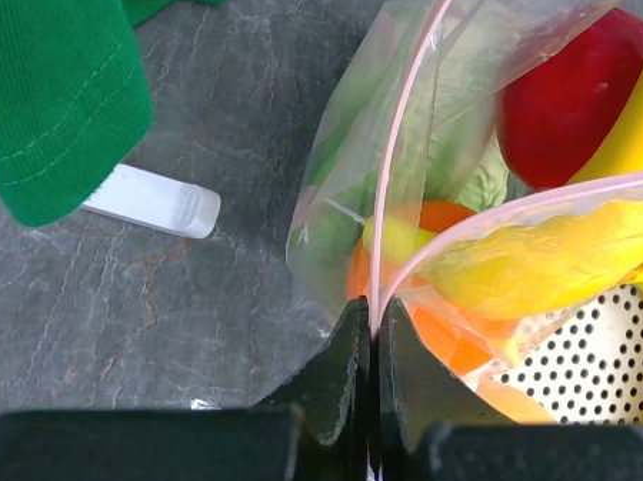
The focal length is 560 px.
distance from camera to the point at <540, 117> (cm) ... 21.9
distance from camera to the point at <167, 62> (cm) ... 36.3
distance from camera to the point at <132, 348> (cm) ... 34.6
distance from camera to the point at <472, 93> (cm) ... 22.7
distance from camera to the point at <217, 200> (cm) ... 33.7
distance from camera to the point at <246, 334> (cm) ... 35.5
